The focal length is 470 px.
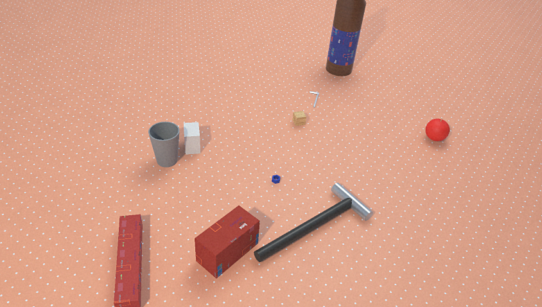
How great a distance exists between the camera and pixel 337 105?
4.556ft

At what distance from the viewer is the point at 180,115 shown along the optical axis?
4.272 feet

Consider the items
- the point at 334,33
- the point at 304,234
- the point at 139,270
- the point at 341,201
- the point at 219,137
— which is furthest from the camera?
the point at 334,33

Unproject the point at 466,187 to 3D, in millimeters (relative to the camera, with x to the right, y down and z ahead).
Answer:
(485, 85, 1159)

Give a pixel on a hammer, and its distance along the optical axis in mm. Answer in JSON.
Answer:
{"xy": [316, 222], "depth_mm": 1011}

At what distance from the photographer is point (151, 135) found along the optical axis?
1.107 metres

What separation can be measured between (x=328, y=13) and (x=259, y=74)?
0.554 m

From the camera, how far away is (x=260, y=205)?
1.068 meters

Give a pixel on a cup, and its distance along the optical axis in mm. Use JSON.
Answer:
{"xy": [167, 146], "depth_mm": 1090}

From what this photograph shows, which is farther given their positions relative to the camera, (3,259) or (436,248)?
(436,248)

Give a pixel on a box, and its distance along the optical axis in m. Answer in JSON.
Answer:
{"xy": [227, 241], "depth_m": 0.895}

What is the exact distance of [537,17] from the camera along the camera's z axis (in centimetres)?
197.7

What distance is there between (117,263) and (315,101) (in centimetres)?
74.9

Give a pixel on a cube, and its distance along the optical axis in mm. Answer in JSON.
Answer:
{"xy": [299, 118], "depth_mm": 1285}

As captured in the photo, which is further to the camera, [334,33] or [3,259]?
[334,33]

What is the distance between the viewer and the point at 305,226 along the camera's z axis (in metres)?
0.999

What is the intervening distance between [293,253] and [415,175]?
1.338 ft

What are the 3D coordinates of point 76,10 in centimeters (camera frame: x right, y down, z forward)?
(-72.4, -53.1, 173.7)

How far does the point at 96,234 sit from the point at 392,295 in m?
0.617

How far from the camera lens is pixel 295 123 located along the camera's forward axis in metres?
1.297

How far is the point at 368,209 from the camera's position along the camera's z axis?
104.6cm
